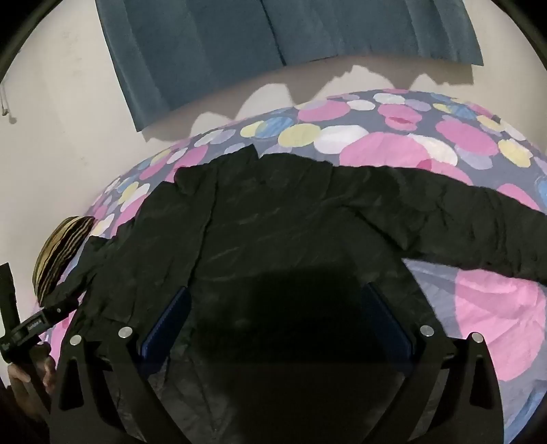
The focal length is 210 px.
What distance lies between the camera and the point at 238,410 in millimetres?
109

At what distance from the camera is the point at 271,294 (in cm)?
18.9

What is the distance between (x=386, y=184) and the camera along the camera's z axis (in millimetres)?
233

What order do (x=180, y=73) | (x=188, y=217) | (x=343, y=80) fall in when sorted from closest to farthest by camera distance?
1. (x=188, y=217)
2. (x=180, y=73)
3. (x=343, y=80)

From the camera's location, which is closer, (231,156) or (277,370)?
(277,370)

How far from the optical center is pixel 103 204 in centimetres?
63.0

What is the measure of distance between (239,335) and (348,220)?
158 millimetres

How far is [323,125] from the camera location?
435mm

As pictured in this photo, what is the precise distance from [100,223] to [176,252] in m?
0.507

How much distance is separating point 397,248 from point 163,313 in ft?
0.638

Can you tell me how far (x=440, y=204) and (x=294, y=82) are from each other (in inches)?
26.83

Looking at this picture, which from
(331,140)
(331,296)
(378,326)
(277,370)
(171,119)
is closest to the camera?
(378,326)

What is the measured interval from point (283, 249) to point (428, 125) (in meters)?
0.441

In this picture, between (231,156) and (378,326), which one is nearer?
(378,326)

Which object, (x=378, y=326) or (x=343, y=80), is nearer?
(x=378, y=326)

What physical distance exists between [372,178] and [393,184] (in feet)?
0.100

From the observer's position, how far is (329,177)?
0.285 metres

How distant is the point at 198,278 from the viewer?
235 mm

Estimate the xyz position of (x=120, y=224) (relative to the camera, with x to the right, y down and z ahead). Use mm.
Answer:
(-413, -17, 447)

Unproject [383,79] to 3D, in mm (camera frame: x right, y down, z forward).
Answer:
(403, -575, 571)

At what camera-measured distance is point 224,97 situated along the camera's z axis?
670 mm

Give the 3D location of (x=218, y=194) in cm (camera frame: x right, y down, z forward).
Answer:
(-10.2, -6.4, 35.4)

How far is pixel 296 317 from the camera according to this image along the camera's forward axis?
0.540ft
